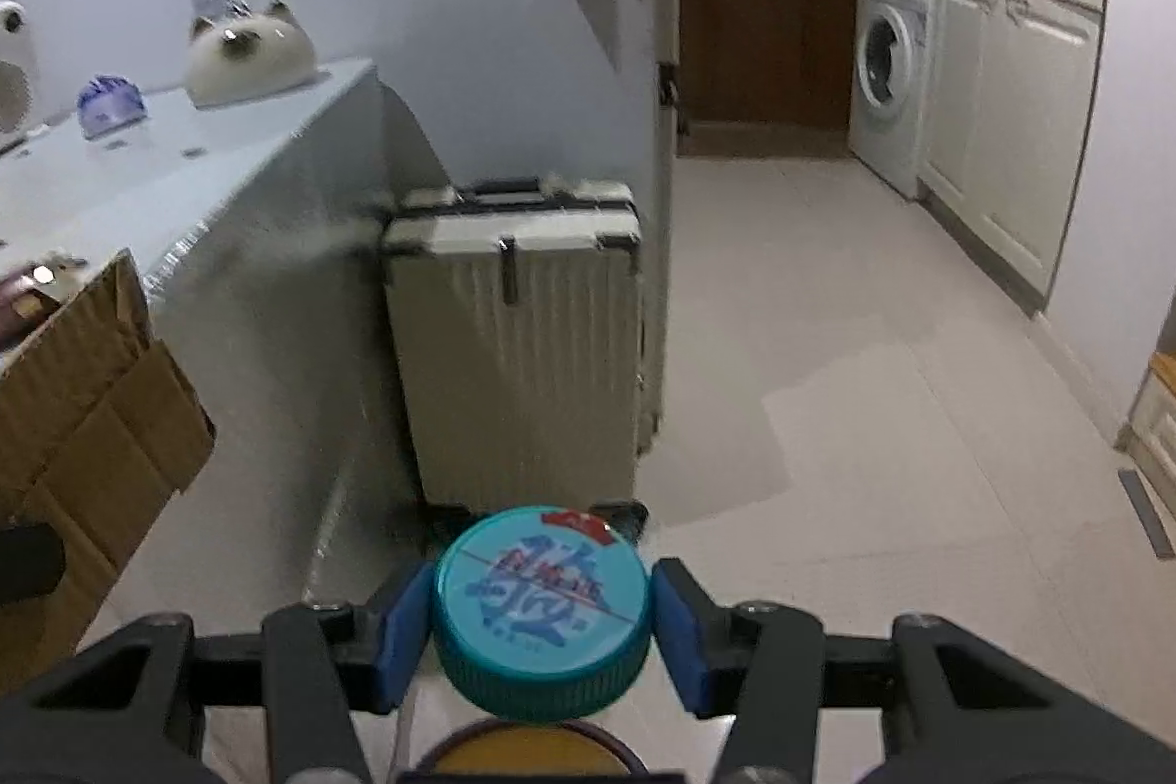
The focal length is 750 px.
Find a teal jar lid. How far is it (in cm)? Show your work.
Position in the image: (540, 612)
Endpoints: (432, 615), (650, 615)
Size in the image = 650 − 432 = 218 px
Real size ≈ 3.7 cm
Depth = focal length × real size / size in the image = 750 × 3.7 / 218 = 12.7 cm
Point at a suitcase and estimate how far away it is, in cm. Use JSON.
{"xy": [518, 337], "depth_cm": 101.3}
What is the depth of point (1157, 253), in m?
1.133
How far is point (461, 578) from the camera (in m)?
0.128
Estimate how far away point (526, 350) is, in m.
1.028
